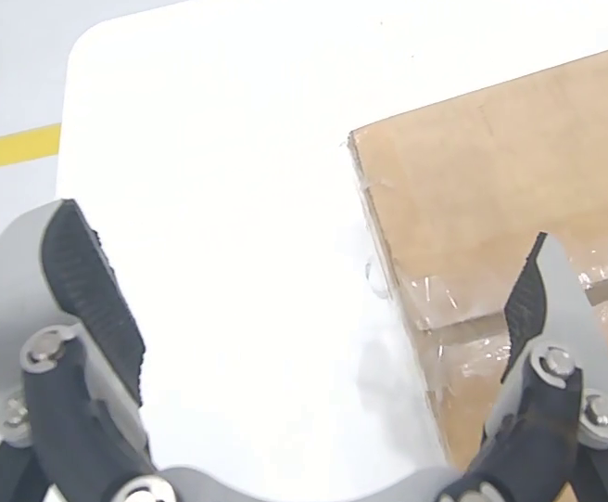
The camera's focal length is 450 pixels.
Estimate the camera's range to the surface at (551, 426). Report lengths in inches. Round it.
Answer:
3 inches
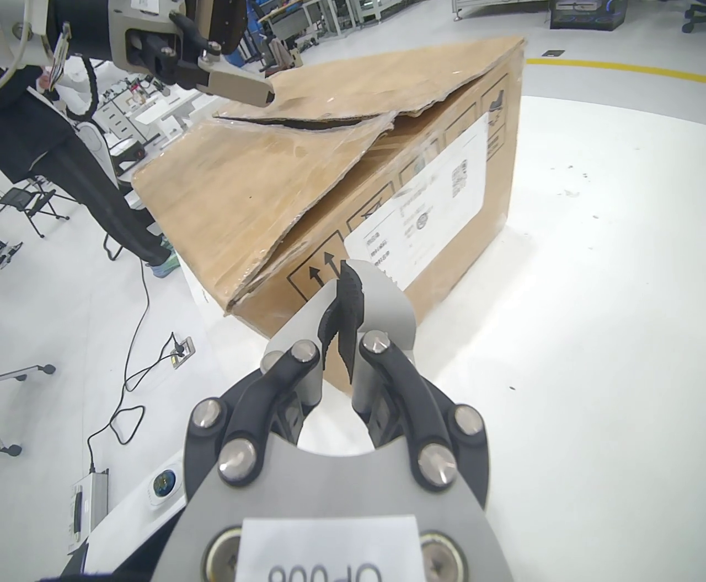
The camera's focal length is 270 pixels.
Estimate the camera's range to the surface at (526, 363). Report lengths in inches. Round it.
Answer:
7 inches
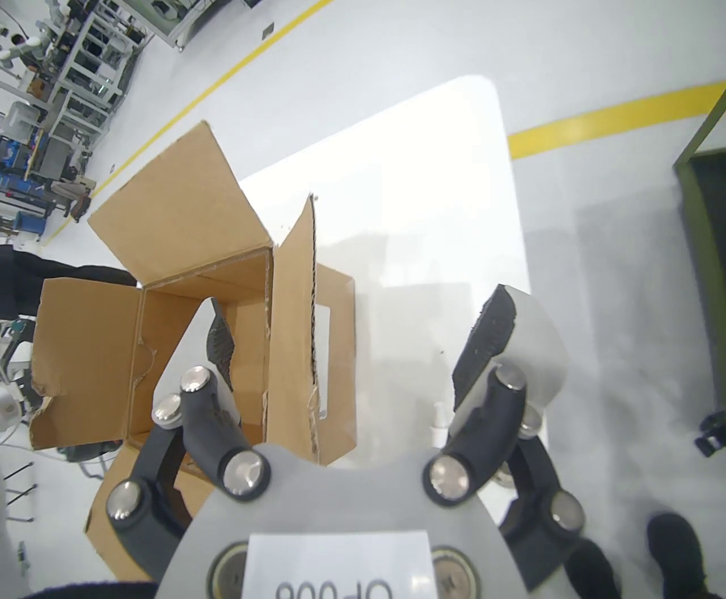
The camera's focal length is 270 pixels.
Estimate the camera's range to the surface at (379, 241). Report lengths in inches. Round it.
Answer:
16 inches
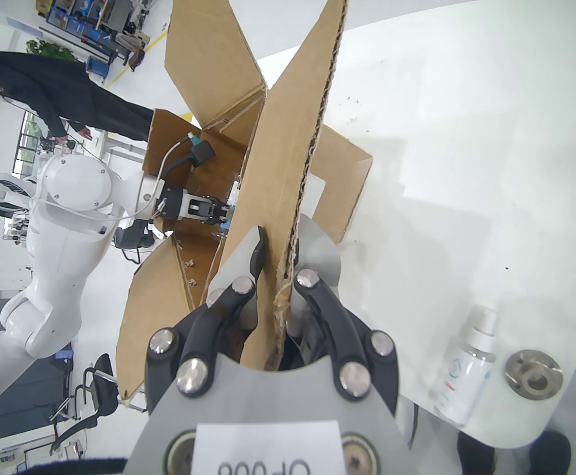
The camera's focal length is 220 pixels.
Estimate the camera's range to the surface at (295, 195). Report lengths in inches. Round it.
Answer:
4 inches
